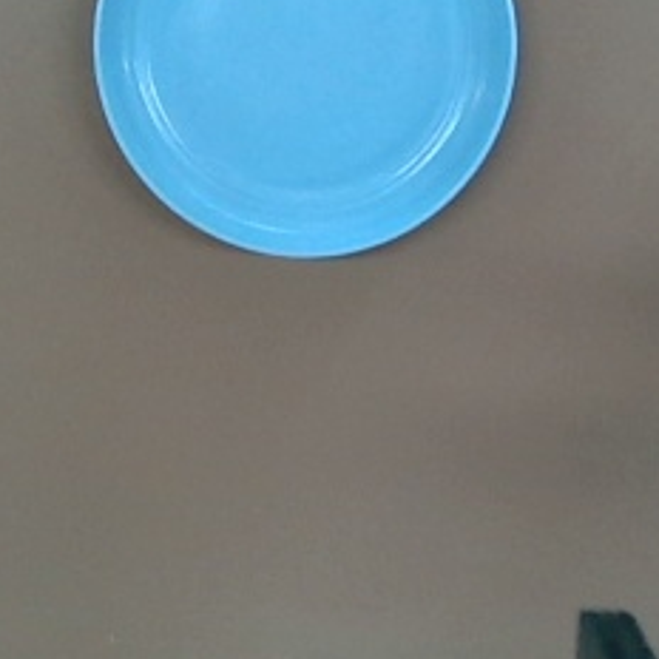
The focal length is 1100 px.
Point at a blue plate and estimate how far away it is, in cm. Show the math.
Location: (308, 35)
Edge pixels: (95, 45), (515, 45)
Apparent size = 515 - 95 = 420 px
True size ~ 20.0 cm
Distance from the camera = focal length * true size / apparent size = 1100 * 20.0 / 420 = 52.4 cm
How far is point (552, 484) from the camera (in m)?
0.59
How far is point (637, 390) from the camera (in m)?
0.58
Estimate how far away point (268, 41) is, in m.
0.53
